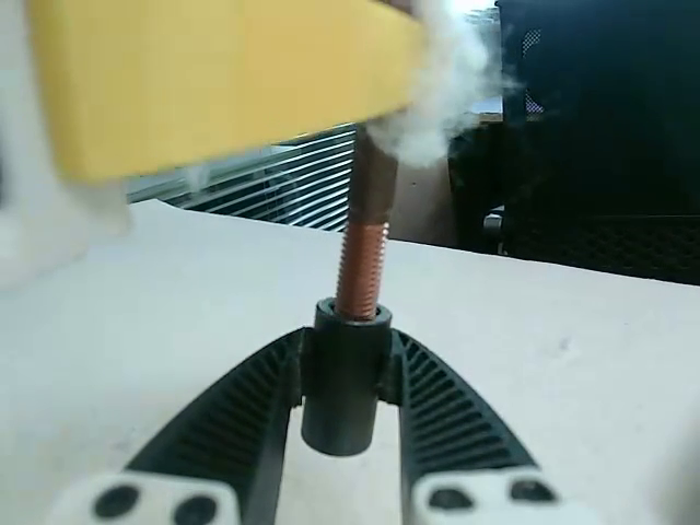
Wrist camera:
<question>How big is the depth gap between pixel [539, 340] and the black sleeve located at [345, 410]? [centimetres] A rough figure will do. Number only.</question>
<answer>21</answer>
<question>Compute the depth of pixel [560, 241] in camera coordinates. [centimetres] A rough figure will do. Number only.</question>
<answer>76</answer>
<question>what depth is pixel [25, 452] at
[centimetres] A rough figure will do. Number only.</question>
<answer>26</answer>
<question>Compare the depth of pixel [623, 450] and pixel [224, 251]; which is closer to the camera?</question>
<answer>pixel [623, 450]</answer>
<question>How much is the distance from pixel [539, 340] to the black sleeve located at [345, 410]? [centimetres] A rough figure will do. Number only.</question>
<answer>24</answer>
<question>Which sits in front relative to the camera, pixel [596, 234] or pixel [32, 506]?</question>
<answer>pixel [32, 506]</answer>
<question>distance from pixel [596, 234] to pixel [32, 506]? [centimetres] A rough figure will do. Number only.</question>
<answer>72</answer>
